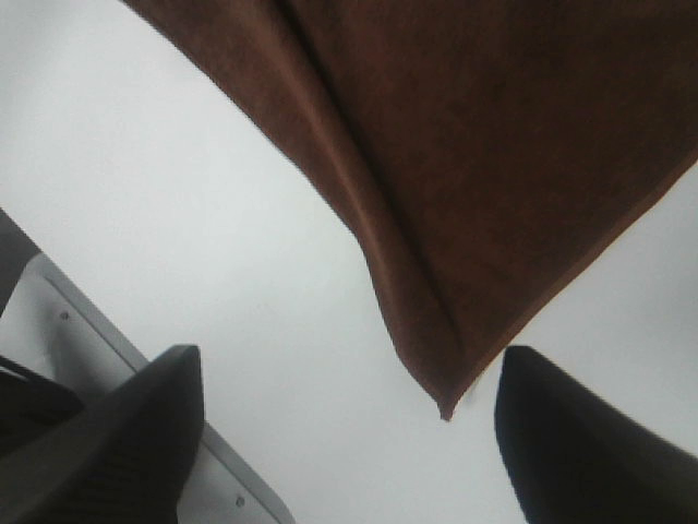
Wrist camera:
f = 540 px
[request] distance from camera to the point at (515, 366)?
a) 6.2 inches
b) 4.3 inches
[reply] b
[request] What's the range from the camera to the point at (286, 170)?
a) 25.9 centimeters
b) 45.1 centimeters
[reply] a
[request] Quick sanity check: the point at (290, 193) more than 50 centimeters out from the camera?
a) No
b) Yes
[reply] a
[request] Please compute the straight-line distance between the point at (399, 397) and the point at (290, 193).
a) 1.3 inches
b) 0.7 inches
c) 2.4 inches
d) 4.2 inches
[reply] d
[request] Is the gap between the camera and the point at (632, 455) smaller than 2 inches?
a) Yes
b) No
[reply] b
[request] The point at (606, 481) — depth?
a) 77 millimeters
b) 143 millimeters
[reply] a
